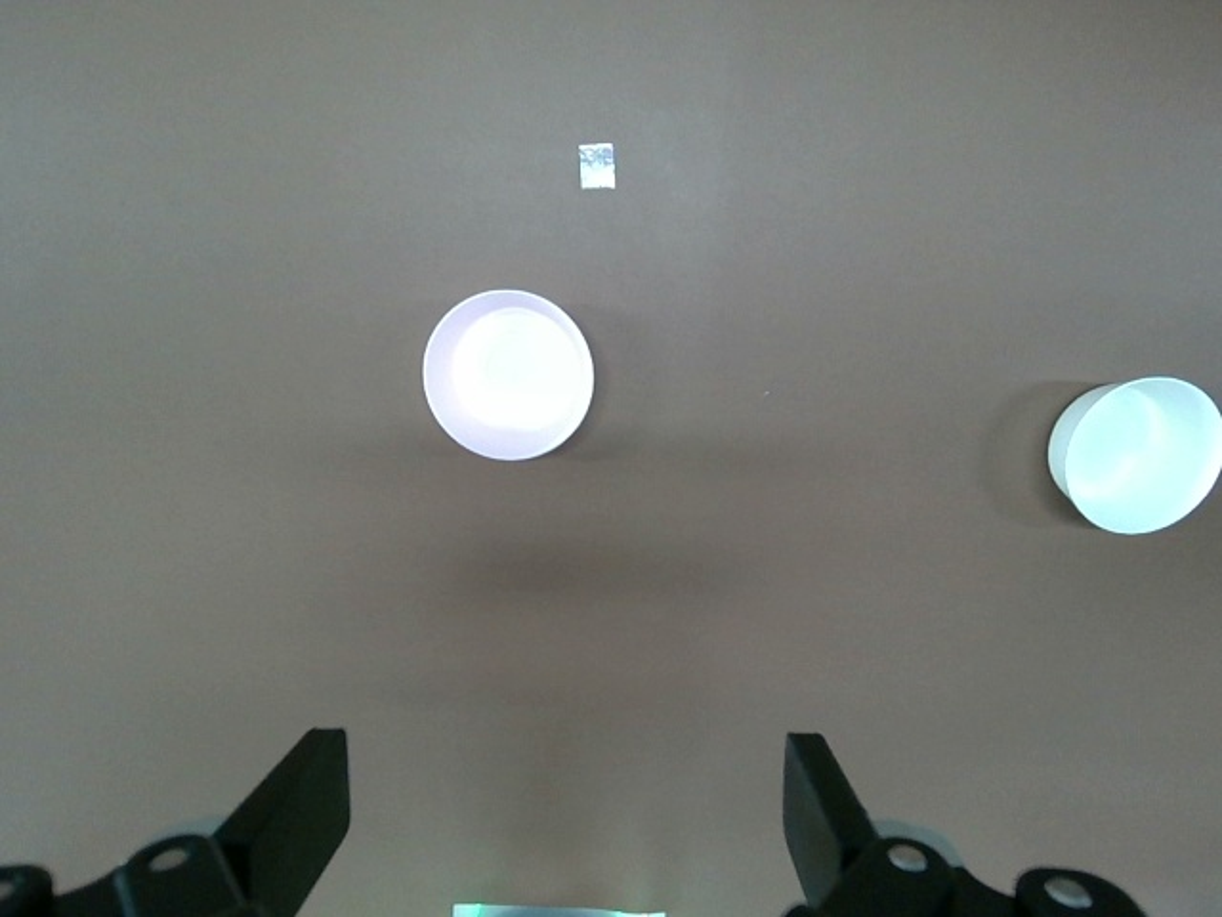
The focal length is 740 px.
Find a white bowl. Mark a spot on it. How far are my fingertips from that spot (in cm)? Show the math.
Where the fingertips would meet: at (570, 746), depth ≈ 16.4 cm
White bowl: at (506, 358), depth ≈ 55.5 cm
Ahead = object depth - fingertip depth = 55.5 - 16.4 = 39.1 cm
Right of the fingertips ≈ -7.2 cm
Down from the fingertips ≈ -14.3 cm
Total distance = sqrt(ahead^2 + right^2 + down^2) = sqrt(39.1^2 + (-7.2)^2 + (-14.3)^2) = 42.3 cm
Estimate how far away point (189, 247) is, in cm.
53.1
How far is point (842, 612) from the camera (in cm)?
60.7
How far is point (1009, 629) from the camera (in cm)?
61.4
